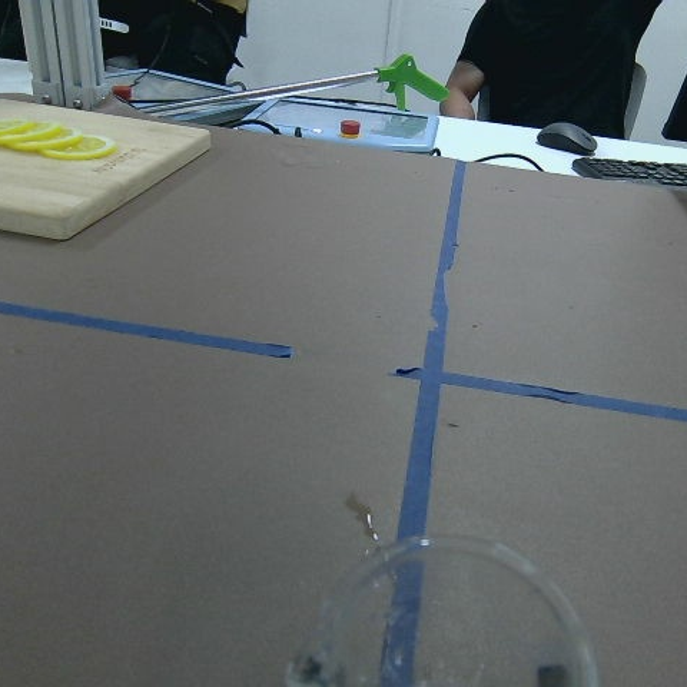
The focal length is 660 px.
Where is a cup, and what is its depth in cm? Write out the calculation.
Position in the image: (435, 611)
Opposite edges: (321, 611), (573, 611)
Span in pixels = 573 - 321 = 252 px
Actual span ~ 8.3 cm
Depth = focal length * actual span / span in pixels = 660 * 8.3 / 252 = 21.7 cm
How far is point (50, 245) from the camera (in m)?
0.410
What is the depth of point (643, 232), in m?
0.544
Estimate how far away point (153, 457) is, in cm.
26.0
